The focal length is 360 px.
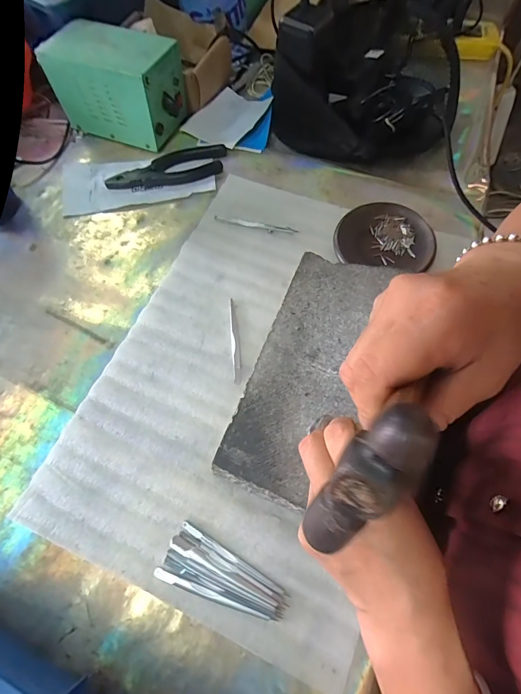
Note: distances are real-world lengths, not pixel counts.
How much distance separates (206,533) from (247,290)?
25.7 cm

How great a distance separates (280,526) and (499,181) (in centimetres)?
124.7

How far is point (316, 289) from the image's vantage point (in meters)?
0.352

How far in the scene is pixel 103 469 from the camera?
0.347 m

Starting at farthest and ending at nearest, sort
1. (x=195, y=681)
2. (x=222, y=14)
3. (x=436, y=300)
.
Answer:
(x=222, y=14)
(x=195, y=681)
(x=436, y=300)

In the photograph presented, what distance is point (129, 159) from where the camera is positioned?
1.729 ft

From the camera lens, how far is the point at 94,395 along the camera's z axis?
0.377 metres

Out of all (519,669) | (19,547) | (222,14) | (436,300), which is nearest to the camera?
(436,300)

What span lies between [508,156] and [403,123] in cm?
88.8

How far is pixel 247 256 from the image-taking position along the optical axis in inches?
17.38

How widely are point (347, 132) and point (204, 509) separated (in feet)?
1.603

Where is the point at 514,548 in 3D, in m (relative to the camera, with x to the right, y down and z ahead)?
(0.146, 0.116, 0.206)

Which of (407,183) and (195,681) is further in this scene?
(407,183)

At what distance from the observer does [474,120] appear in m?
0.539

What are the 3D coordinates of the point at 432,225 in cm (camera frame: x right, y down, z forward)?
(21.2, -15.0, 44.1)

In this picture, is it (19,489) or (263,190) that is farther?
(263,190)

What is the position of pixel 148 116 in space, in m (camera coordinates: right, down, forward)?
(-0.148, -0.305, 0.473)

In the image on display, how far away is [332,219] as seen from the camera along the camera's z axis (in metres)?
0.451

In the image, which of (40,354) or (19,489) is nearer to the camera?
(19,489)

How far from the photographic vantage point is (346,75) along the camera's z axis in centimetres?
49.2

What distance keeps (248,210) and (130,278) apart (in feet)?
0.564

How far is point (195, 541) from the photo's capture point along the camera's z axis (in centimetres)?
31.8

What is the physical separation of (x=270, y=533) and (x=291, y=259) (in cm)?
29.8
